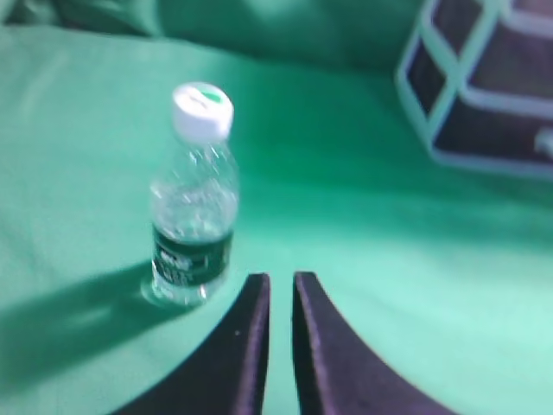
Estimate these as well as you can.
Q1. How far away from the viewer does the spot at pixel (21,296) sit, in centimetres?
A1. 32.3 centimetres

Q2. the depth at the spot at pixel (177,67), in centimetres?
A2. 61.7 centimetres

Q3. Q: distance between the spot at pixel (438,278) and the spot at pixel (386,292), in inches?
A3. 2.3 inches

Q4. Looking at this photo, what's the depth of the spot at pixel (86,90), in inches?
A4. 21.1 inches

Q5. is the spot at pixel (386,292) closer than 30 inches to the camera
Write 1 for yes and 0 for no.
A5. 1

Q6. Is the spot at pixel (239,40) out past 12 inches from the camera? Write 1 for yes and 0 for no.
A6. 1

